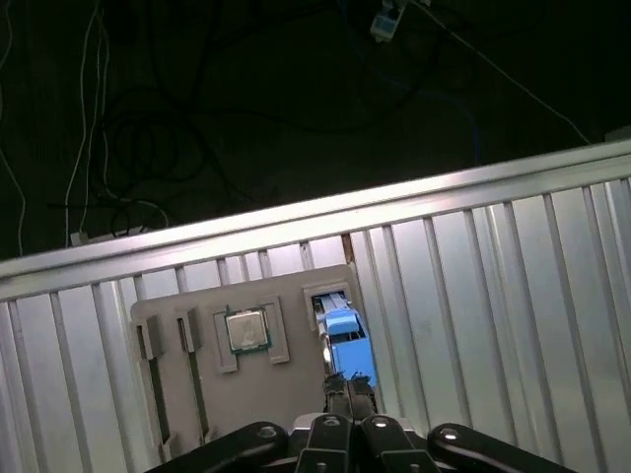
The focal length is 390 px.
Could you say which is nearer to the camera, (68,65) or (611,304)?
(611,304)

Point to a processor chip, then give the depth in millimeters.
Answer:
(245, 330), 344 millimeters

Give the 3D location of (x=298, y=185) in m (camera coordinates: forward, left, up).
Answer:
(1.194, 0.052, 0.170)

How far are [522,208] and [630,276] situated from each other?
0.412ft

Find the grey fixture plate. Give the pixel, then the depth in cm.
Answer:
[285,395], 35.5 cm

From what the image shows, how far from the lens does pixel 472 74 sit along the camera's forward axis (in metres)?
1.214

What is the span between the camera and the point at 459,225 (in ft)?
1.216

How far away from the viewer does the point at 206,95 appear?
1.188m

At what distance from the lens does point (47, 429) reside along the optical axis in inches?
14.07

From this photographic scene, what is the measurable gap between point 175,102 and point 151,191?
281 millimetres

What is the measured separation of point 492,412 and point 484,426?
0.015 meters

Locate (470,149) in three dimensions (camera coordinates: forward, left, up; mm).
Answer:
(1217, -487, 289)

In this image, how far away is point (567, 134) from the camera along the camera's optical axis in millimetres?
1227

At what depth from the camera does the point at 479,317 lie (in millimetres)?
369

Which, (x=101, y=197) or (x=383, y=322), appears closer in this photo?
(x=383, y=322)

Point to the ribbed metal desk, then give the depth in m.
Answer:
[494, 297], 0.370 m

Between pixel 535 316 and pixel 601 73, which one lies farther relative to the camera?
pixel 601 73

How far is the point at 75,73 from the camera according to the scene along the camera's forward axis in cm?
119.1

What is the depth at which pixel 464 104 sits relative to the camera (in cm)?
121.4

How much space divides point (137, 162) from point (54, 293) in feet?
3.046
